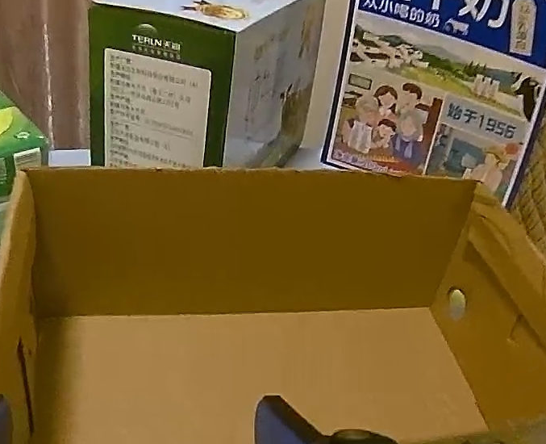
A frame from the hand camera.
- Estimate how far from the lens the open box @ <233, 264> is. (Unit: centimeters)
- About 43.2 centimeters from the camera.
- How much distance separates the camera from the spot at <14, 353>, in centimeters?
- That's 27.9 centimeters.
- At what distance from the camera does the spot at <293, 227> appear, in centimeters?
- Roughly 42.4 centimeters from the viewpoint.
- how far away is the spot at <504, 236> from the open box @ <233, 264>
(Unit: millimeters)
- They're about 197 millimeters apart.
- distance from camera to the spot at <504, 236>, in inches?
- It's roughly 16.0 inches from the lens.
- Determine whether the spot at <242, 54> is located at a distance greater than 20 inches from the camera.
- No.
